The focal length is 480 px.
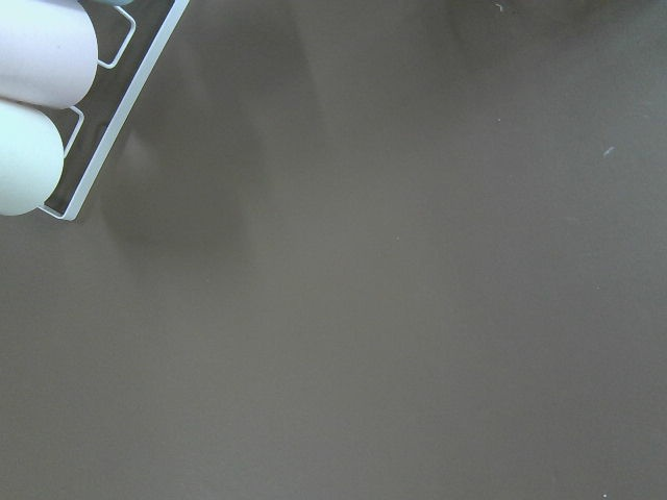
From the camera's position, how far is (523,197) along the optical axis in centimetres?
36.3

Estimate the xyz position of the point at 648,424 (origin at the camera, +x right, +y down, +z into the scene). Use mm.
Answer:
(226, 123, 346)

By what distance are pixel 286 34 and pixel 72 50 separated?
160 mm

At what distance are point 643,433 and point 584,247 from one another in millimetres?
140

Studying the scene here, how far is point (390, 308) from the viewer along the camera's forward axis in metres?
0.371

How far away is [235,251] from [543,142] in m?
0.251

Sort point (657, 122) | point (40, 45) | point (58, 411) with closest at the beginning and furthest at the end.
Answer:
point (40, 45), point (657, 122), point (58, 411)

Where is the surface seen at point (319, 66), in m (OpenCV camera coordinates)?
(-0.012, -0.148, 0.385)

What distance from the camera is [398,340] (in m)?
0.369

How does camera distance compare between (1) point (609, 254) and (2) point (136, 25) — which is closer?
(1) point (609, 254)

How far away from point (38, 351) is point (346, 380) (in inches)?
10.19

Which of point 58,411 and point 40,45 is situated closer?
point 40,45

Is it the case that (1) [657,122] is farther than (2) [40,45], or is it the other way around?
(1) [657,122]

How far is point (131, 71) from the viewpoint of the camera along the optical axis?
0.400m

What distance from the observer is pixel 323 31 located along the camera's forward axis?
386 millimetres

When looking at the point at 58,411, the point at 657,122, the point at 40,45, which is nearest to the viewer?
the point at 40,45

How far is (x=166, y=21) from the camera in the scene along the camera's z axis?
39.4 centimetres

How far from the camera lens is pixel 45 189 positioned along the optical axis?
0.315m

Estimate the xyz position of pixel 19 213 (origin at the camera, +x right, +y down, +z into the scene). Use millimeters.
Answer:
(-206, -26, 316)

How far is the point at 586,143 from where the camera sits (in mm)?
359

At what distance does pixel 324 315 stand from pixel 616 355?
8.48 inches

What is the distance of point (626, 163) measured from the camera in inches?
14.00

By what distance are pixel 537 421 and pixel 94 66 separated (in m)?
0.394
